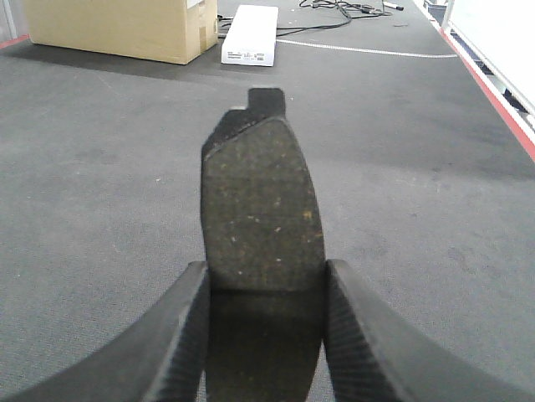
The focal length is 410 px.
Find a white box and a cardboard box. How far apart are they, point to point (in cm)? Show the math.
White box: pixel (252, 37), depth ≈ 114.1 cm
Cardboard box: pixel (171, 31), depth ≈ 101.6 cm
Difference across the image ≈ 19.4 cm
Depth difference = 114.1 - 101.6 = 12.5 cm
Straight-line distance = sqrt(difference across the image^2 + depth difference^2) = sqrt(19.4^2 + 12.5^2) = 23.1 cm
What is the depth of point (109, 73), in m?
0.976
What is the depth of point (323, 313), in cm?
12.5
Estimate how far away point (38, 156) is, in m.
0.647
